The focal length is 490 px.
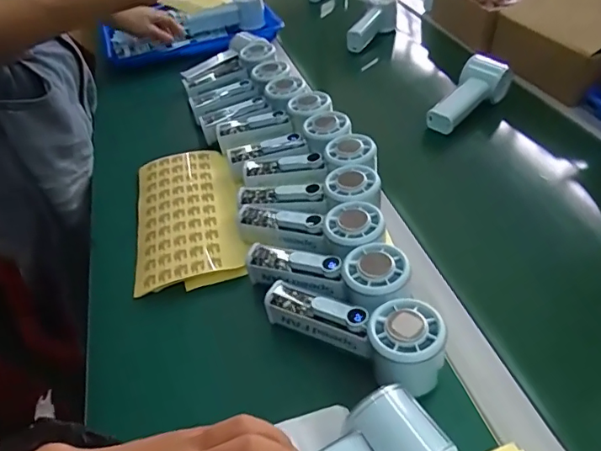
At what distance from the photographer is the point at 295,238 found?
0.49 m

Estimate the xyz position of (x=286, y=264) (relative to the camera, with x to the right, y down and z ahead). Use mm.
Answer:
(-13, 36, 453)

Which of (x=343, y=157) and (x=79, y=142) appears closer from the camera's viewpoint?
(x=343, y=157)

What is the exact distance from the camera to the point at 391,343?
364 mm

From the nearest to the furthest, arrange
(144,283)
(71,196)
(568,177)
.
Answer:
(144,283) < (71,196) < (568,177)

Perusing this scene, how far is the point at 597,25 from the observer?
712mm

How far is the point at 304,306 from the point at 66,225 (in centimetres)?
37.3

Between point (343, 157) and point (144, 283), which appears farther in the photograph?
point (343, 157)

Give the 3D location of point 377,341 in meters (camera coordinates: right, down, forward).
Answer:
(0.058, 0.087, 0.368)

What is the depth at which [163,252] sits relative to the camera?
1.682 ft

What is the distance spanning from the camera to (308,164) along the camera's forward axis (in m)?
0.55

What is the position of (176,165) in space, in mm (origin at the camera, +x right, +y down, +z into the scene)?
(-157, -76, 617)

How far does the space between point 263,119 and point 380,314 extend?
34.8cm

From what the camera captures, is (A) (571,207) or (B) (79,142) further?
(A) (571,207)

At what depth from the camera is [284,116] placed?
2.062ft

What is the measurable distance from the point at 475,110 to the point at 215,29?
52.2 centimetres

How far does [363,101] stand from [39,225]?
25.40 inches

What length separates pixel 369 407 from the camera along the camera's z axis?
32.7cm

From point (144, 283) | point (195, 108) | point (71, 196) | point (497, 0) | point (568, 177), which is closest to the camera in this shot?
point (144, 283)

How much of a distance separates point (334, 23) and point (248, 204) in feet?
2.90

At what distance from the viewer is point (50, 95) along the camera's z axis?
0.57 m

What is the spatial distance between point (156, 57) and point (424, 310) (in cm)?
69.2

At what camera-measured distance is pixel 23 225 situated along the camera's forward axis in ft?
2.05
